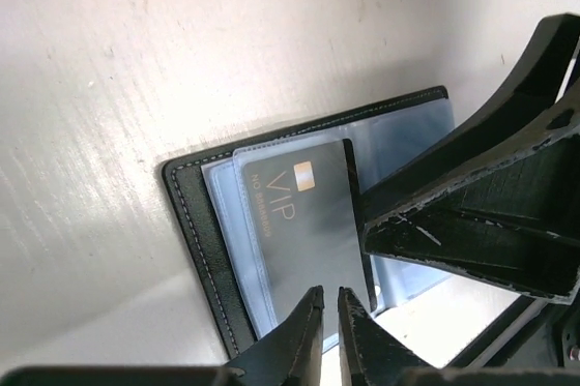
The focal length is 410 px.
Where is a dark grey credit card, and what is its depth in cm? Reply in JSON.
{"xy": [302, 190], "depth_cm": 16.3}
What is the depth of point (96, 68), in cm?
12.3
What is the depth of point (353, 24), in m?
0.180
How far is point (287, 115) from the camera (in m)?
0.166
